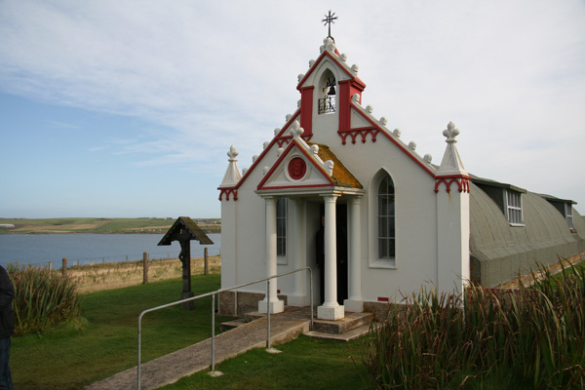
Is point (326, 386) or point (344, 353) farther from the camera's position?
point (344, 353)

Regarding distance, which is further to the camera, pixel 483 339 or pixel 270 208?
pixel 270 208

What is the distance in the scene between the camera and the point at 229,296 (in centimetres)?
1479

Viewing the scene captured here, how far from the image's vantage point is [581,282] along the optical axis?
686 centimetres

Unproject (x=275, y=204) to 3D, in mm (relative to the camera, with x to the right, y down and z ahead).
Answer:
(-448, 243, 12914)

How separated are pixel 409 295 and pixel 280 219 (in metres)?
4.46

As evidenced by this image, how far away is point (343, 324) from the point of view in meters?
11.0

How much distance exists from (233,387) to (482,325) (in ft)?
12.1

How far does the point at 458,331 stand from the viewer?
656cm

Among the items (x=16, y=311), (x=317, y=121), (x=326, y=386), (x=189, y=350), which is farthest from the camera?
(x=317, y=121)

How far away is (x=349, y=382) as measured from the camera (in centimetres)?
726

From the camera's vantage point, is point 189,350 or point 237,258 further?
point 237,258

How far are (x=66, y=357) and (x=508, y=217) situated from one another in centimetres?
1493

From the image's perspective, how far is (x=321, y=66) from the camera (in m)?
13.8

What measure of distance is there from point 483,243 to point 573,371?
9124 millimetres

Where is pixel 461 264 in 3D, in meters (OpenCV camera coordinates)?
(3.96, 1.63, 11.52)

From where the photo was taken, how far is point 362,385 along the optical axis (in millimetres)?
6910

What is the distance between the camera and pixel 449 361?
6098 mm

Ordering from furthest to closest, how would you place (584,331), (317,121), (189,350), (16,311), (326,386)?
(317,121)
(16,311)
(189,350)
(326,386)
(584,331)

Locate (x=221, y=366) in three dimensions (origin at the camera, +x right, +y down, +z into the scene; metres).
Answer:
(-1.20, 2.92, 8.39)

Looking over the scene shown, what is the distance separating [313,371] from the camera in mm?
8016

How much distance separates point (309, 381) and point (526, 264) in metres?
12.7

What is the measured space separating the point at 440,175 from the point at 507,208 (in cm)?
760
